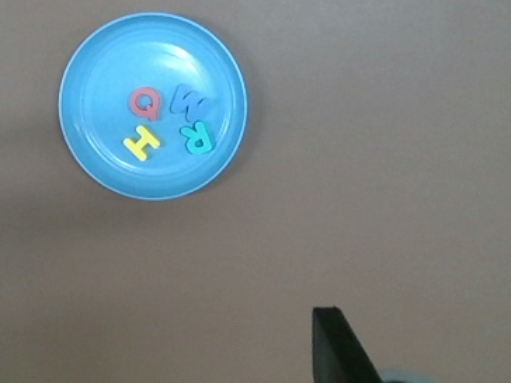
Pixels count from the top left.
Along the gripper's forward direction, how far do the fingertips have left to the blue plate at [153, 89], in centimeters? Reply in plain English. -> The approach depth from the fingertips to the blue plate at [153, 89] is about 42.7 cm.
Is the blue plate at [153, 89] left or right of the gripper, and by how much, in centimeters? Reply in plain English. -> The left-right offset of the blue plate at [153, 89] with respect to the end effector is 2.4 cm left.
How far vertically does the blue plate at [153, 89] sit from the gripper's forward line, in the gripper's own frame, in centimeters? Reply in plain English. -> The vertical component of the blue plate at [153, 89]'s offset from the gripper axis, in the wrist image, is 4.2 cm up.
